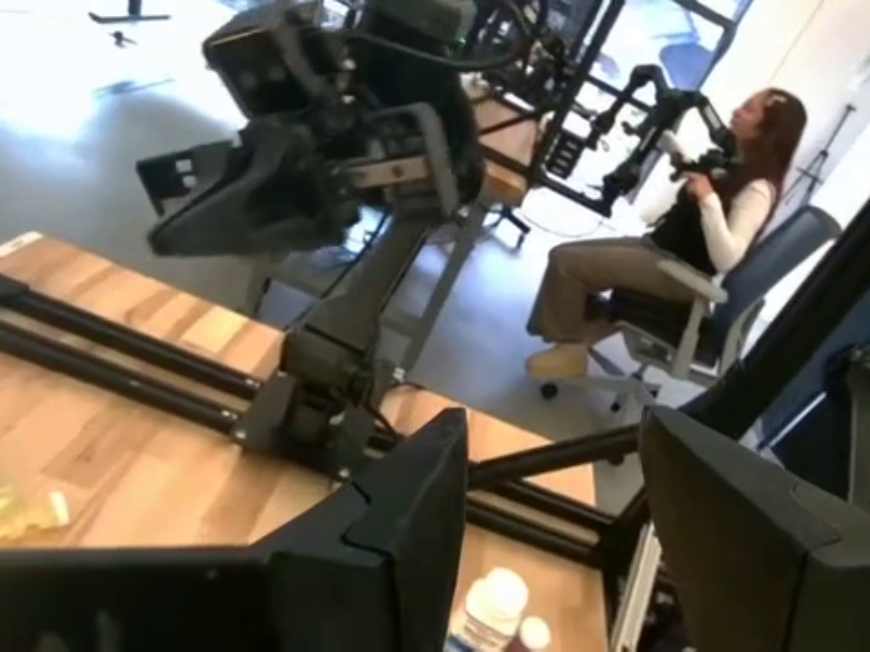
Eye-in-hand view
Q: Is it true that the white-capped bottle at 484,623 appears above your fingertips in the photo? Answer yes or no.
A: no
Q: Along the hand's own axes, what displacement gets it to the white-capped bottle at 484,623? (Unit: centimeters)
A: left by 2.4cm, down by 33.6cm and forward by 27.5cm
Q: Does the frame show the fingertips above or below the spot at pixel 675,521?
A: above
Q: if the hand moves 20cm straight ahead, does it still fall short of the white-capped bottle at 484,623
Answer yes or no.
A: yes
